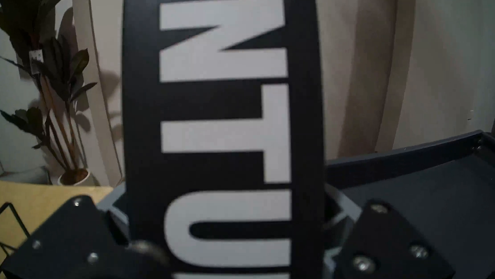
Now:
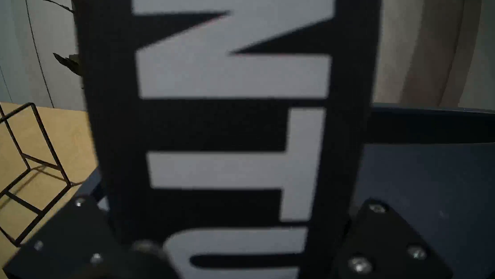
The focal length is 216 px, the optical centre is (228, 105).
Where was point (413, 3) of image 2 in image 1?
[345, 35]
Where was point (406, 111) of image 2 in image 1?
[352, 163]
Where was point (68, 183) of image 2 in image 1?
hidden
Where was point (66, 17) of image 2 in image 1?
[11, 71]
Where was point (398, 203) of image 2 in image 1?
hidden
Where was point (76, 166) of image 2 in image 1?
hidden
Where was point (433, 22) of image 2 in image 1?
[365, 49]
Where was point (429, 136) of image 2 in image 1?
[375, 176]
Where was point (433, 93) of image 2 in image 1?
[374, 111]
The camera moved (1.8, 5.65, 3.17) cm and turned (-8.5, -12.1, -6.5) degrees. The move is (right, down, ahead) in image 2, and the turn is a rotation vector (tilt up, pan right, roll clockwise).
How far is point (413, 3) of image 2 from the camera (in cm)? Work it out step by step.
Same point in image 1: (345, 35)
Lens distortion: too large to triangulate
Depth by eye ~ 109.2 cm
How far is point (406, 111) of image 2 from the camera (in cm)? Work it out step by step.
Same point in image 1: (352, 163)
Lens distortion: too large to triangulate
Depth by eye ~ 23.0 cm
